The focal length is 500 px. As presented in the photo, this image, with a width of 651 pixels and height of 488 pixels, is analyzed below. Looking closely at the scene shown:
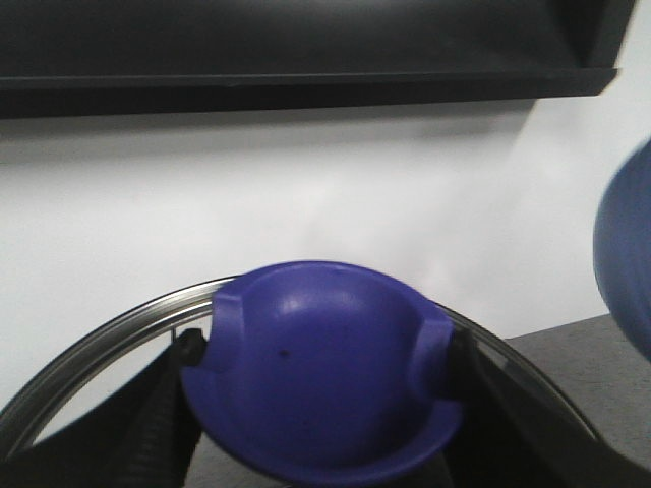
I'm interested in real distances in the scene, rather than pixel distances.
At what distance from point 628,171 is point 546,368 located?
41.0 cm

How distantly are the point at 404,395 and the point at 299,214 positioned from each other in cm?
33.6

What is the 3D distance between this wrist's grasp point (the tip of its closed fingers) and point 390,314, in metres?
0.020

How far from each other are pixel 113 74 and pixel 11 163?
11.4 cm

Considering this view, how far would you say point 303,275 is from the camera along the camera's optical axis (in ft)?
0.409

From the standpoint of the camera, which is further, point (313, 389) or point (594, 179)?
point (594, 179)

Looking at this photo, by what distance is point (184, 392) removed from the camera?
3.78 inches

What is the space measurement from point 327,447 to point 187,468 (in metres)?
0.034

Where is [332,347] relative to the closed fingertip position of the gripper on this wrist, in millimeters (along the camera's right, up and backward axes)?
(2, 5, 0)

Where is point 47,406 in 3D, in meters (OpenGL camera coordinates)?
(-0.079, -0.052, -0.144)

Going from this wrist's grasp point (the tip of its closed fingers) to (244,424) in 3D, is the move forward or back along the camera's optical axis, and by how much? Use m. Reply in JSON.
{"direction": "back", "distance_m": 0.020}

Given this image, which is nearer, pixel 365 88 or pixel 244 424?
pixel 244 424

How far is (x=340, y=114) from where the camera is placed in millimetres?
411

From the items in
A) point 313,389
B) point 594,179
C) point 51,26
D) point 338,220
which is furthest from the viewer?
point 594,179

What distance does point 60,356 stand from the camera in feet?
0.501

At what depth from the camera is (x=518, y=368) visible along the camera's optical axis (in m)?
0.095

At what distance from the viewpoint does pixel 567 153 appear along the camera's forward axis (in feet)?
1.714

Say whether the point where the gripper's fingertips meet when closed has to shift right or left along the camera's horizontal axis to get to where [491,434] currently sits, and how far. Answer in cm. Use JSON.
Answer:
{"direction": "right", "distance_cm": 3.3}

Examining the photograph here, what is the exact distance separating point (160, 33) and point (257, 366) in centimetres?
24.8

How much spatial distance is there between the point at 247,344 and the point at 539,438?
0.194 ft

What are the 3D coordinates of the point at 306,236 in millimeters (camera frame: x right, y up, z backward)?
(-17, -11, -447)

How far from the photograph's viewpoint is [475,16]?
0.376m

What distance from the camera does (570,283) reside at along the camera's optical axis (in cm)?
61.5

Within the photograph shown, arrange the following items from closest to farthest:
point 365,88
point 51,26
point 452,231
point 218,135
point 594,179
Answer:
point 51,26 → point 365,88 → point 218,135 → point 452,231 → point 594,179

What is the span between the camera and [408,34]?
0.355 m

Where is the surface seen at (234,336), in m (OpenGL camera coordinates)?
(-0.020, -0.024, -0.107)

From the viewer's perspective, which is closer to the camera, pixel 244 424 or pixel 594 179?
pixel 244 424
